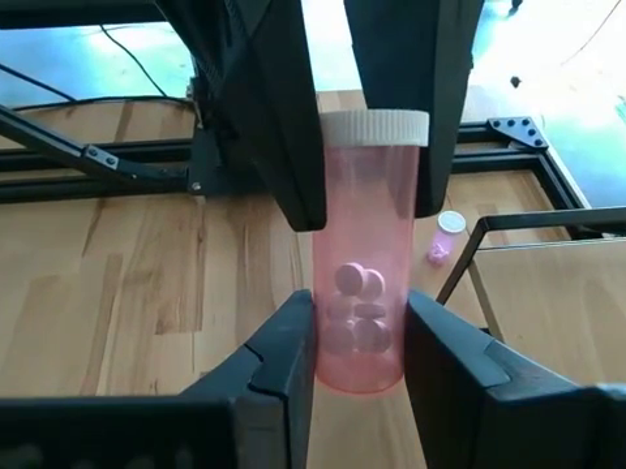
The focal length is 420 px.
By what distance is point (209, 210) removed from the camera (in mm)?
488

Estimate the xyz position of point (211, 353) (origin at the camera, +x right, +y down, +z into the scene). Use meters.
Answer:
(-0.092, 0.109, 0.387)

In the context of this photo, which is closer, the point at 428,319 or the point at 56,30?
the point at 428,319

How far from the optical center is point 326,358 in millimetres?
96

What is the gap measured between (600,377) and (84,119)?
0.64m

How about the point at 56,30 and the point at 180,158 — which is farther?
the point at 56,30

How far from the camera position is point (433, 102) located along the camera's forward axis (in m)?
0.10

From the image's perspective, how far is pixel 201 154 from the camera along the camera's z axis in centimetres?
50.5

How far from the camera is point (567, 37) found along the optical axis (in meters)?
2.41

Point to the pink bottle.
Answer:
(360, 293)

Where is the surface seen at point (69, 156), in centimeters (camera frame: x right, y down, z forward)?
(-25.6, -8.2, 44.5)

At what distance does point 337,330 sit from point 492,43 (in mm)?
2693

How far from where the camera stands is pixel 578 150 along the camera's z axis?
5.991 feet

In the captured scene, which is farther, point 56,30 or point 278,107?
point 56,30

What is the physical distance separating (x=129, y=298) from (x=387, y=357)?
1.252 feet

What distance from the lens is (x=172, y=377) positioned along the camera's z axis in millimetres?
374

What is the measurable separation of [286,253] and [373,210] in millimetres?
369

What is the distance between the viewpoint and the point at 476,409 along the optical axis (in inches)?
2.48
